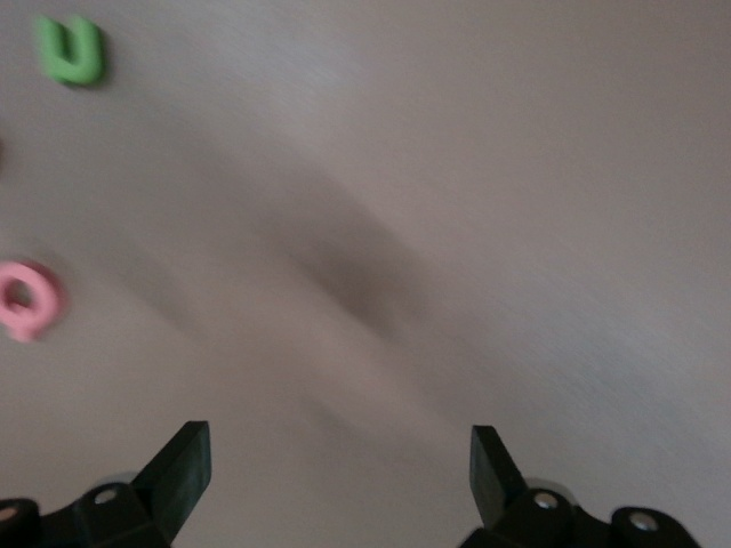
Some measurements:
Q: what is distance between the spot at column 123, row 304 and the green letter seen at column 71, row 50
Measure in centimetres.
A: approximately 11.5 cm
Q: How far into the scene is the green letter seen at column 71, row 50, counting from the camera, in centimetres?
A: approximately 19.1 cm
Q: The spot at column 126, row 204 to the spot at column 561, row 305, how far, in centimetres?
A: approximately 21.0 cm
Q: How far does the camera sit from the spot at column 126, row 204, in centimetres?
A: approximately 20.5 cm
